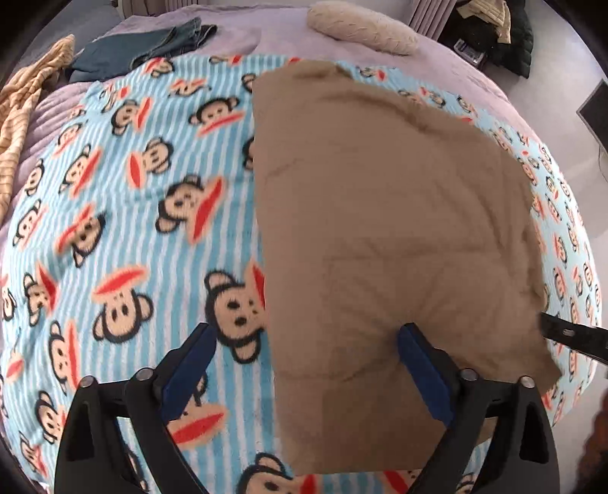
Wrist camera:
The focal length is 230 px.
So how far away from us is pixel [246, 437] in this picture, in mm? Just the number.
146
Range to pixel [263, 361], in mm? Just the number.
172
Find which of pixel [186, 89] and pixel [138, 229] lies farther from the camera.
pixel [186, 89]
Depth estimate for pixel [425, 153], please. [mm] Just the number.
133
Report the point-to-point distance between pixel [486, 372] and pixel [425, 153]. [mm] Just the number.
146
